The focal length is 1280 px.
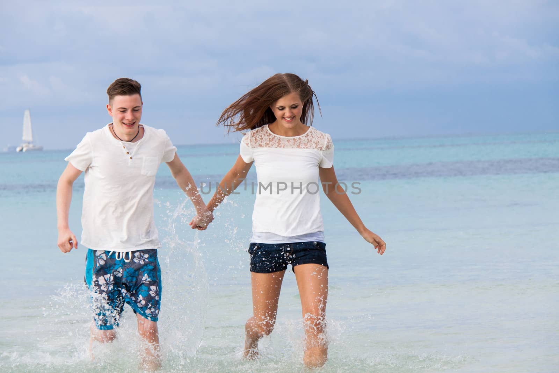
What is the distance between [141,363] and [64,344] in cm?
204

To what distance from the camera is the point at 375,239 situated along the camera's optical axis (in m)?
7.61

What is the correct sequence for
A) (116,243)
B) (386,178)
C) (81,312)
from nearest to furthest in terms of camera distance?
(116,243) < (81,312) < (386,178)

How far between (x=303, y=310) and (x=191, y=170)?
6030cm

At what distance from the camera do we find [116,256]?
6.86 metres

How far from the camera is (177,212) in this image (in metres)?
8.44

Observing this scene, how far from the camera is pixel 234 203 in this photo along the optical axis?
906 centimetres

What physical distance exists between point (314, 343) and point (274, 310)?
1.49 feet

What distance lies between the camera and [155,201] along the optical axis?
305 inches

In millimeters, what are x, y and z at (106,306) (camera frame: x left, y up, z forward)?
(950, -659, 7035)

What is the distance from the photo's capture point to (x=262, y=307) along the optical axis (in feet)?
23.9

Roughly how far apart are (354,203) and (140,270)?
69.4 ft

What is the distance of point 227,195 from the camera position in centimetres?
769

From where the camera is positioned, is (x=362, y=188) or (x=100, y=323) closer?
(x=100, y=323)

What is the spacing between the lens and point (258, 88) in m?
7.36

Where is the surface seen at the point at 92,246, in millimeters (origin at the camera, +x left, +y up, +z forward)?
(1010, -324, 6910)

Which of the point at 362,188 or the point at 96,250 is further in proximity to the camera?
the point at 362,188

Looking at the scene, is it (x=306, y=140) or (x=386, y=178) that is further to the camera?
(x=386, y=178)

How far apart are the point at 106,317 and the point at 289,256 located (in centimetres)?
108

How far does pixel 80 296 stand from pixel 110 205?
47.4 inches

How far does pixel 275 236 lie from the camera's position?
7.05 m

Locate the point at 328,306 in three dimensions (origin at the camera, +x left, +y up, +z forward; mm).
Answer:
(-416, -1015, 10836)

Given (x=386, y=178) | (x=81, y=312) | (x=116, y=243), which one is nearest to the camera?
(x=116, y=243)
